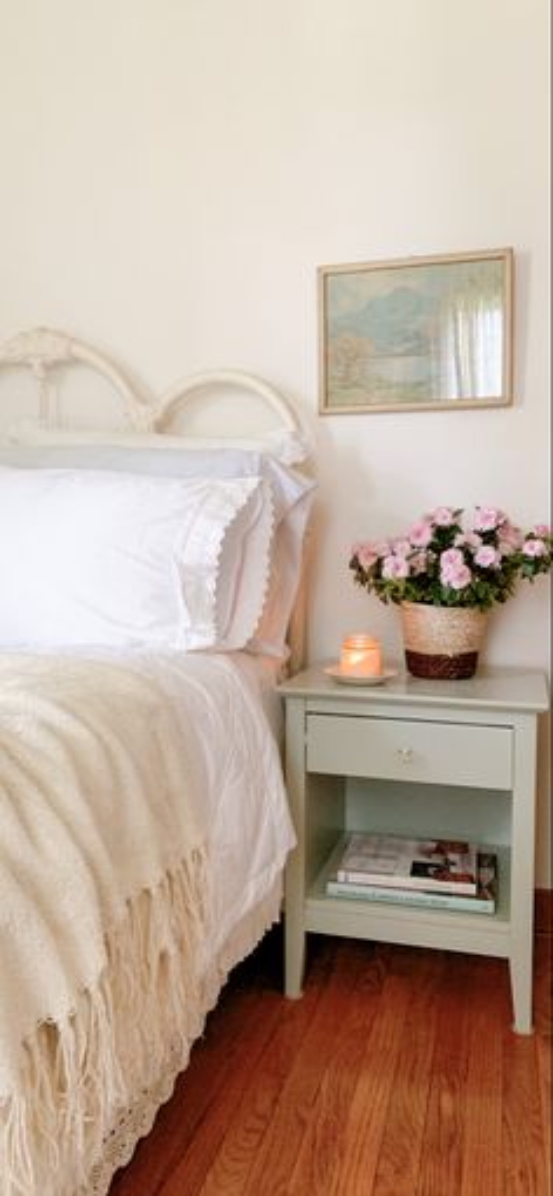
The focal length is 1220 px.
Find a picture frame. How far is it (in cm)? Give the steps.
Pixel: (415, 334)
Endpoints: (319, 352), (511, 315)
Span in pixels = √((511 - 319)² + (352 - 315)²) = 196 px
Physical span ≈ 43.2 cm
Distance = focal length · physical span / span in pixels = 1220 · 43.2 / 196 = 268.9 cm
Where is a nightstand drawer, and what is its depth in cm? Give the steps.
Pixel: (411, 751)
Endpoints: (308, 742), (509, 758)
Span in pixels = √((509 - 308)² + (758 - 742)²) = 202 px
Physical span ≈ 39.0 cm
Distance = focal length · physical span / span in pixels = 1220 · 39.0 / 202 = 235.5 cm
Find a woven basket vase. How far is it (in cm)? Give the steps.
Pixel: (441, 641)
Endpoints: (401, 627), (479, 650)
Span in pixels = √((479 - 401)² + (650 - 627)²) = 81 px
Physical span ≈ 16.4 cm
Distance = focal length · physical span / span in pixels = 1220 · 16.4 / 81 = 247.0 cm
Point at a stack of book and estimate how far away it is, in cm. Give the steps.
Pixel: (418, 873)
Endpoints: (338, 866), (495, 880)
Span in pixels = √((495 - 338)² + (880 - 866)²) = 158 px
Physical span ≈ 31.8 cm
Distance = focal length · physical span / span in pixels = 1220 · 31.8 / 158 = 245.5 cm
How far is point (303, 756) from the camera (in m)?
2.420
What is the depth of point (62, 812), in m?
1.610
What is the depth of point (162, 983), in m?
1.802
